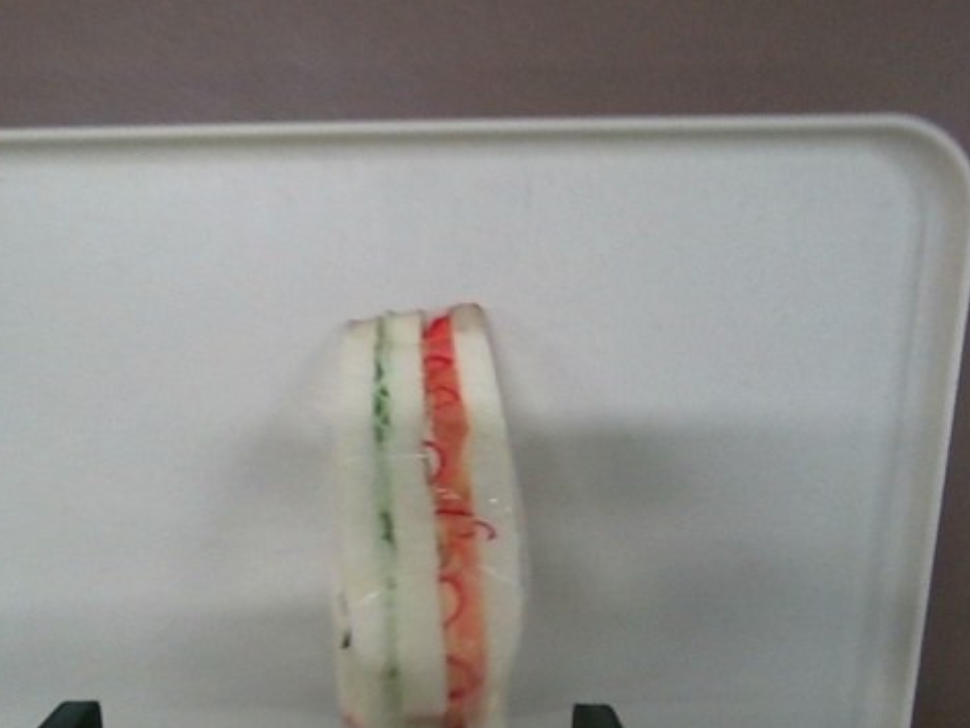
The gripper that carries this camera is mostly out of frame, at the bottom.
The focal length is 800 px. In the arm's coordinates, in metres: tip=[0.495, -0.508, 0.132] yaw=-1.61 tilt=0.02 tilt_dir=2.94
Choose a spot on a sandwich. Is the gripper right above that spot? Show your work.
Sandwich: pixel (424, 573)
Going straight down, the gripper lands at: (355, 627)
Offset right in the image ≈ 0.019 m
Offset up in the image ≈ 0.011 m
Image right, in the arm's axes = (cos(yaw), sin(yaw)) = (cos(-1.61), sin(-1.61)) = (-0.039, -0.999)
Image up, in the arm's axes = (-sin(yaw), cos(yaw)) = (0.999, -0.039)
Move = offset right × image right + offset up × image up = 0.019 × (-0.039, -0.999) + 0.011 × (0.999, -0.039) = (0.010, -0.019) m
New position = tip + move = (0.495, -0.508) + (0.010, -0.019) = (0.505, -0.527) m
Length of the move = √(0.010² + (-0.019)²) = 0.021 m
Lined up (within 0.02 m)? 0.021 ≥ 0.02, so no
